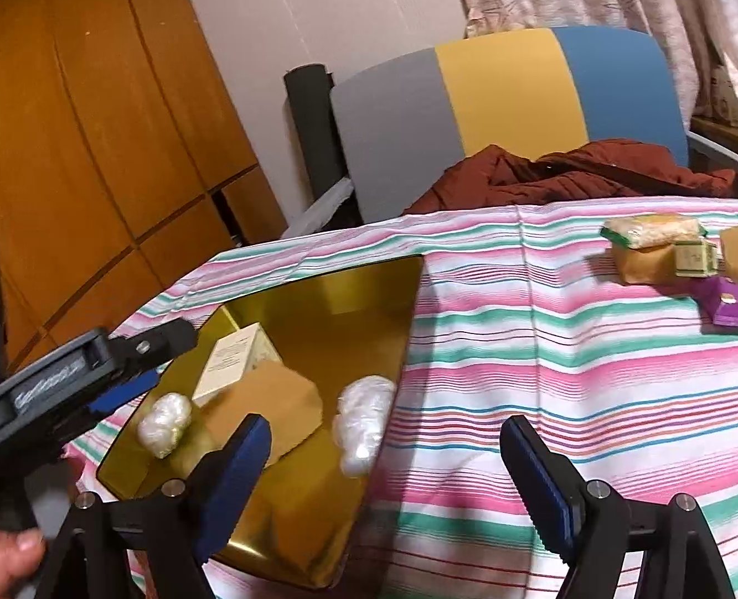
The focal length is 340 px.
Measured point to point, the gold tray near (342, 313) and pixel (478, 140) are 77.1 centimetres apart.
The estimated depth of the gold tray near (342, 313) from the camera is 36.9 centimetres.
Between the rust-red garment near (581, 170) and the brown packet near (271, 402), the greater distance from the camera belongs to the rust-red garment.
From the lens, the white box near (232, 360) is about 27.1 centimetres away.
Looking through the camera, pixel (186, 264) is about 100.2 centimetres away.
